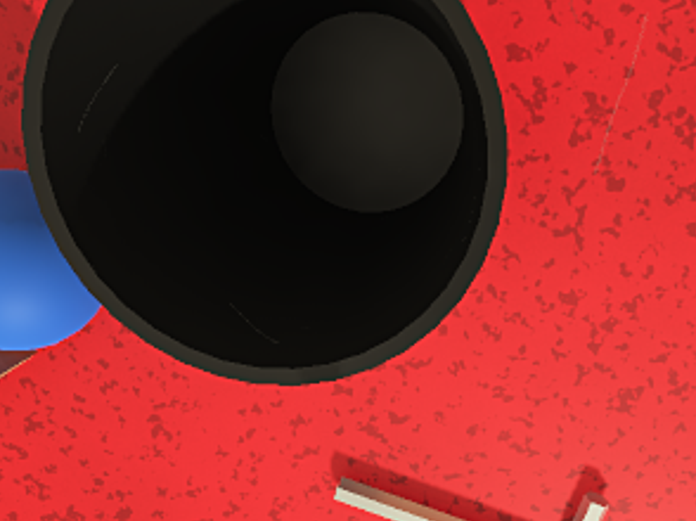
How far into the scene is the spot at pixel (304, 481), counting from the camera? 24.5 centimeters
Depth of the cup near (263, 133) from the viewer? 21.4 centimeters
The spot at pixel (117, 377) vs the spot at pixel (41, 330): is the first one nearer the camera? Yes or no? no
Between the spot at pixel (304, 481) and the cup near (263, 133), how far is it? 9.7 centimeters
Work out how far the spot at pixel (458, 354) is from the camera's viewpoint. 22.7 centimeters
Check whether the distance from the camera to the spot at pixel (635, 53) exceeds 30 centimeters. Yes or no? no
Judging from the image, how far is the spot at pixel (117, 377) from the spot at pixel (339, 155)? 9.0 centimeters
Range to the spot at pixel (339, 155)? 21.7 centimeters
